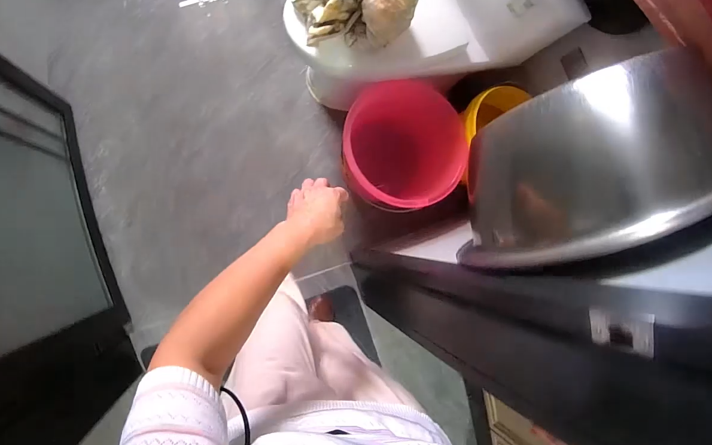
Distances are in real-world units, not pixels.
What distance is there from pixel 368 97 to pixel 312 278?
58.7 centimetres

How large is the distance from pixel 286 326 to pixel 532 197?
450mm

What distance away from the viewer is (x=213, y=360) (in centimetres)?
29.5

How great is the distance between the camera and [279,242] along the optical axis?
0.404 meters

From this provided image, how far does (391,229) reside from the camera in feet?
4.414

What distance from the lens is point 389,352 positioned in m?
1.289

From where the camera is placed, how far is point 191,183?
1093mm

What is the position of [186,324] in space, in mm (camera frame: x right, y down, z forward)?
(-150, 93, 298)

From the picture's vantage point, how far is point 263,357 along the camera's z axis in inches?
21.17

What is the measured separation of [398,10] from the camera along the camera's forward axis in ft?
2.254

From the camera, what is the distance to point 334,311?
1.148 metres

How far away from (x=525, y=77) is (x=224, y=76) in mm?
979

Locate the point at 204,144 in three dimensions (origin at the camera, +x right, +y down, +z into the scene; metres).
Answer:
(-0.485, -0.251, 1.095)

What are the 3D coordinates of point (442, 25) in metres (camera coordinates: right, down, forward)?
(0.229, -0.494, 0.823)

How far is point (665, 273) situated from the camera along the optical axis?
0.266 meters
